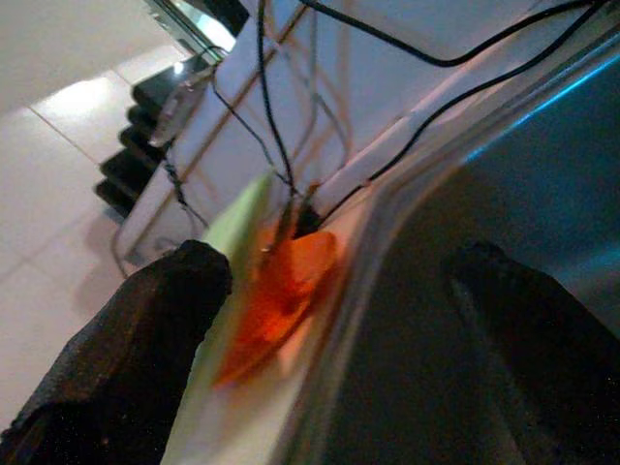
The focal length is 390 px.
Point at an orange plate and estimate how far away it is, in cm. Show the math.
Pixel: (294, 271)
Edges: (234, 380), (317, 232)
Size in the image = √((317 − 234)² + (380 − 232)²) = 170 px
Real size ≈ 17.5 cm
Distance from the camera = focal length × real size / size in the image = 390 × 17.5 / 170 = 40.1 cm
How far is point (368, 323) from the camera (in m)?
0.293
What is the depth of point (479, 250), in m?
0.099
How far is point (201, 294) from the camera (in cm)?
8.6
